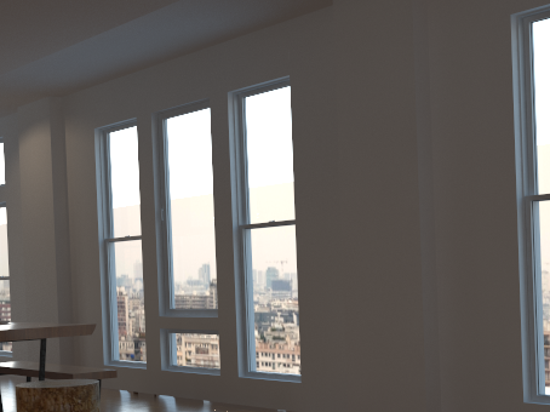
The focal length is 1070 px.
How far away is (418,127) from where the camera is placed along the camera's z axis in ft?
20.9

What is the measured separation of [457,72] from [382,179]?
786 millimetres

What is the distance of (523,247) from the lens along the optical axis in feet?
19.5

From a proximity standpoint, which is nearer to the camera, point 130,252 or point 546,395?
point 546,395

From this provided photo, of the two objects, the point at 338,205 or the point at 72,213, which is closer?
the point at 338,205

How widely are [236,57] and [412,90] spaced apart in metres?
1.97

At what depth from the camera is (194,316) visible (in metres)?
8.42

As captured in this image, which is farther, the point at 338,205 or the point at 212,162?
the point at 212,162

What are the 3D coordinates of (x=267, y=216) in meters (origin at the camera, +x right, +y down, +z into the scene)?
(-0.06, 0.08, 7.88)

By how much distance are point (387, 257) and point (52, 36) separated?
2.54 metres

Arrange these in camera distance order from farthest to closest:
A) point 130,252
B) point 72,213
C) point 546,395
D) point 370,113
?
point 72,213 → point 130,252 → point 370,113 → point 546,395

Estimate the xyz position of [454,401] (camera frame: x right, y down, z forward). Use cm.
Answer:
(106, 115, 625)

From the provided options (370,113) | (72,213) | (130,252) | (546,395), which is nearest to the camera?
(546,395)

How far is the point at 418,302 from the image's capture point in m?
6.32

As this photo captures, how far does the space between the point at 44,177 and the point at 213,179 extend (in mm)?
2640

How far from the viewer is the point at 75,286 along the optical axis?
9988 millimetres

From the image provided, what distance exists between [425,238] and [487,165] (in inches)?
22.6

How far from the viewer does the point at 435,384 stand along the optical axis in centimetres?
632

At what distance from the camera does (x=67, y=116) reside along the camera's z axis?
1011 centimetres

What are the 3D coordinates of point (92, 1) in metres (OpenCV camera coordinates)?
(-1.02, -1.14, 6.11)

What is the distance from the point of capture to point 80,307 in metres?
9.92

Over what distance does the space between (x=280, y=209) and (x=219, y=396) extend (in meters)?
1.56

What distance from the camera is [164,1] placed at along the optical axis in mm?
6175
